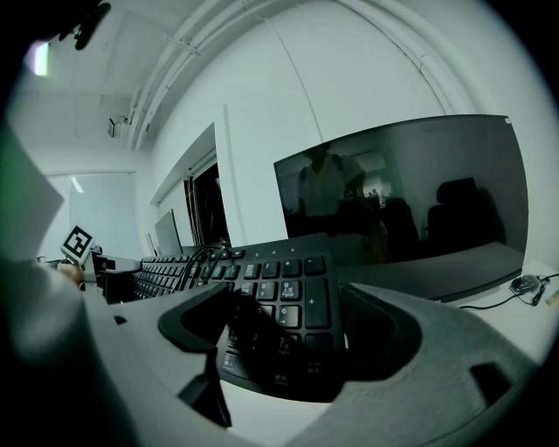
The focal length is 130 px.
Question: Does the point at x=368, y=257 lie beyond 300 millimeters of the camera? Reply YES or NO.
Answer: NO.

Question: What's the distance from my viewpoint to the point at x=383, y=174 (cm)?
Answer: 19.0 centimeters or so.

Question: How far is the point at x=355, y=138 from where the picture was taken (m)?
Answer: Depth: 0.203 meters.

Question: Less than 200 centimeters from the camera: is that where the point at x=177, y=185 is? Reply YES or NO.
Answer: YES.

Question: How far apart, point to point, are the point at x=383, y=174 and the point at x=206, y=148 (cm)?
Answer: I'd say 122.5 centimeters.

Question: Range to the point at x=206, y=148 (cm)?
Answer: Estimated at 94.9 centimeters.

